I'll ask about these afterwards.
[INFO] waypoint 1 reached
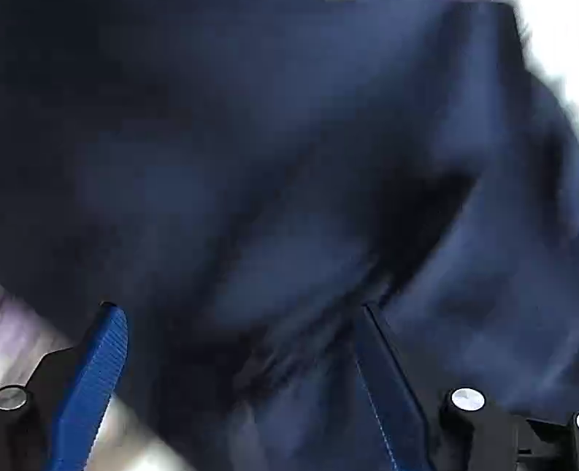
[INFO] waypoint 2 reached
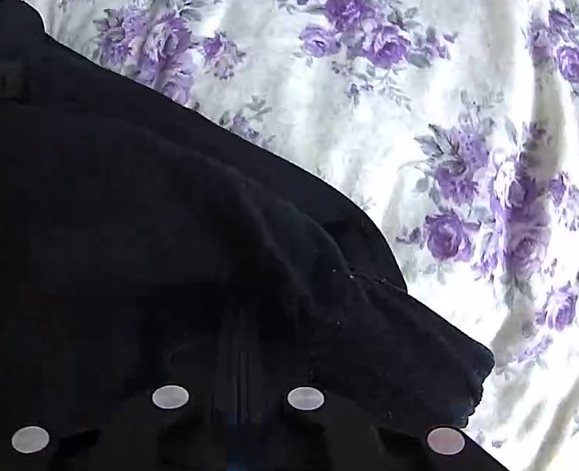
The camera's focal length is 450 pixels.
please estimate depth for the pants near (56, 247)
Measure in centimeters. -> 13.7
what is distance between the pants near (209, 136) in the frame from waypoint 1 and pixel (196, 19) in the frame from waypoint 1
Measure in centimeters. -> 6.8
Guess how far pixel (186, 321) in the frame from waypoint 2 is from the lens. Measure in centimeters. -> 13.2
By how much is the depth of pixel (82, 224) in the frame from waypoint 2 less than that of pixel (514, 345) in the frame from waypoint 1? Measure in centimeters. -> 4.3
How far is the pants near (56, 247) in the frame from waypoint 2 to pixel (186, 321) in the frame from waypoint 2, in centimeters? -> 5.2
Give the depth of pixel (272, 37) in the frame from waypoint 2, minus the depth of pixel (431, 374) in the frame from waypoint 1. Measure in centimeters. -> 9.8
